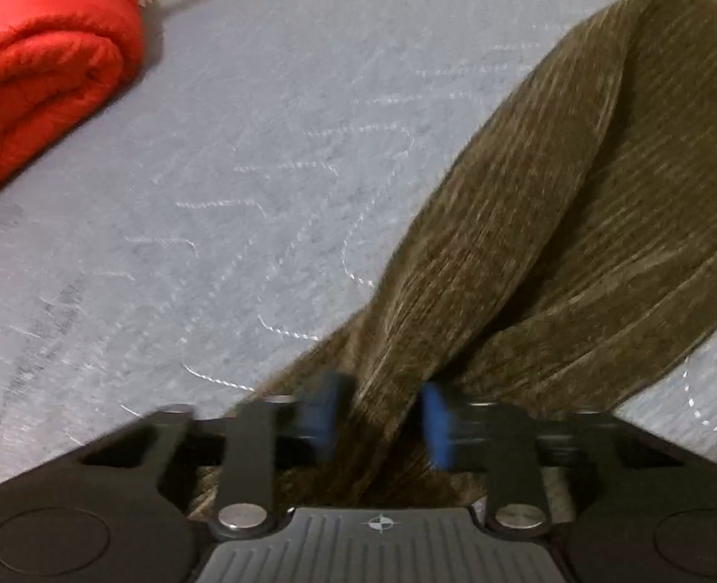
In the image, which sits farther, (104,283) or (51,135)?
(51,135)

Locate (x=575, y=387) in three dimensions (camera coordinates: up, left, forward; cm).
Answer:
(-3.4, -7.4, 14.7)

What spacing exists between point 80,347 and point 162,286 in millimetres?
84

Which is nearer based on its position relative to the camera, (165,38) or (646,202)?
(646,202)

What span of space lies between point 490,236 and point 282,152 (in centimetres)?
22.2

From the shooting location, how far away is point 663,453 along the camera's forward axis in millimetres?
69

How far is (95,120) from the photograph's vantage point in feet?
1.836

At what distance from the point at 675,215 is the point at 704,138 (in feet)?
0.193

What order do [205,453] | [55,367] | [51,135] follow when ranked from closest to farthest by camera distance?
1. [205,453]
2. [55,367]
3. [51,135]

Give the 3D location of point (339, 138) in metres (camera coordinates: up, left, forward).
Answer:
(0.106, 0.014, 0.317)

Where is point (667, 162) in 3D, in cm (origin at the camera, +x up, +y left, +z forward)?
(6.4, -15.5, 19.4)

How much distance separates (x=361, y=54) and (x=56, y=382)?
0.366m

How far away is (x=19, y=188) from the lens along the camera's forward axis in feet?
1.829

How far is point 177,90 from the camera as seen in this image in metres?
0.490

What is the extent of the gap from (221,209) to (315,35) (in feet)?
0.791

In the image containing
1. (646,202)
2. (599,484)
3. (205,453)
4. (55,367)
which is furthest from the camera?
(55,367)

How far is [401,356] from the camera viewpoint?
0.140m

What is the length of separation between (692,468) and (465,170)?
128 mm

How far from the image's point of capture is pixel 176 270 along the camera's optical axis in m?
0.303

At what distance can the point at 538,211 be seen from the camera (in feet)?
0.512

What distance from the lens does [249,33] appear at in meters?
0.514

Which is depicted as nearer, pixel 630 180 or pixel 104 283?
pixel 630 180

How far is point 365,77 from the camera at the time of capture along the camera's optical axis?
13.87 inches
